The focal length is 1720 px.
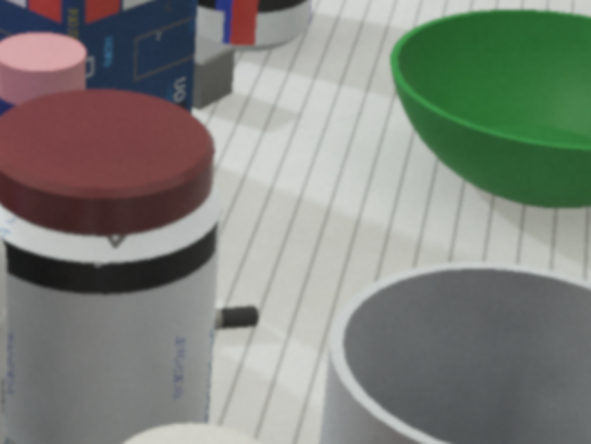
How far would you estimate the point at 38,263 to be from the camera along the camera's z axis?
0.459 meters

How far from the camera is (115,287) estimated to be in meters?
0.461

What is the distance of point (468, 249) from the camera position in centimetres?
65.2

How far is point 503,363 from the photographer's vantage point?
1.493ft

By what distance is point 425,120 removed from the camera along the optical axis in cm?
65.9

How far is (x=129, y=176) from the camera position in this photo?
457mm

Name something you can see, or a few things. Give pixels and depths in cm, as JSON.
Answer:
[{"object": "bowl", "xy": [555, 102], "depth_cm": 74.1}]
